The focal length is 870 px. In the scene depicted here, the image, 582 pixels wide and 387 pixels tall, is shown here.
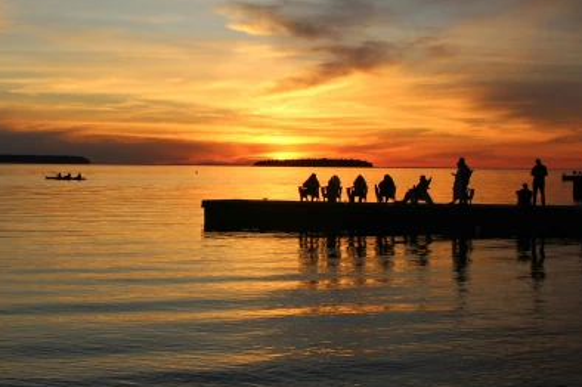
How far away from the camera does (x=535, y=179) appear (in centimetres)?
4422

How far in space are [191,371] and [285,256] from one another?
1891 cm

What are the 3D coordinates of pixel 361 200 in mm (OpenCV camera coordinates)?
(3966, 361, 49379)

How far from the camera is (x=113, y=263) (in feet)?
99.2

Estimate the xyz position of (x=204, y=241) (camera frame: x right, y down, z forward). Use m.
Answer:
(-3.90, 2.15, 39.37)

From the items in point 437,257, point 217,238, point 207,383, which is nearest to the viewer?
point 207,383

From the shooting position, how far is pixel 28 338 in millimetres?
16944

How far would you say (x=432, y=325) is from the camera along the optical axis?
1841 cm

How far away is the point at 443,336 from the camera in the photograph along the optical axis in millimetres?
17301

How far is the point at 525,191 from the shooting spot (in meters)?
44.9

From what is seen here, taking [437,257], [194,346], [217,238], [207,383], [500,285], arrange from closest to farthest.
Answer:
[207,383]
[194,346]
[500,285]
[437,257]
[217,238]

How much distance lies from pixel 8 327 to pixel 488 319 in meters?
10.2

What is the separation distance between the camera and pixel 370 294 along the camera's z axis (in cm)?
2327

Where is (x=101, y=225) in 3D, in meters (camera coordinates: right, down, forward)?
(-10.81, 1.79, 49.61)

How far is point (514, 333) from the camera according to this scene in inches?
696

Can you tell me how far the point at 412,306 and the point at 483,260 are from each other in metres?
11.3

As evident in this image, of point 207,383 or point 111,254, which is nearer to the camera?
point 207,383

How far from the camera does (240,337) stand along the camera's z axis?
17234 mm

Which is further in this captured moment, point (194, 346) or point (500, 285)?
point (500, 285)

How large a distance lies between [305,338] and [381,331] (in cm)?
175

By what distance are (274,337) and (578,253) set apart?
21334 mm

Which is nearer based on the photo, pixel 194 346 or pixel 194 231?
pixel 194 346

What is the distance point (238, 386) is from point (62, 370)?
10.0 ft
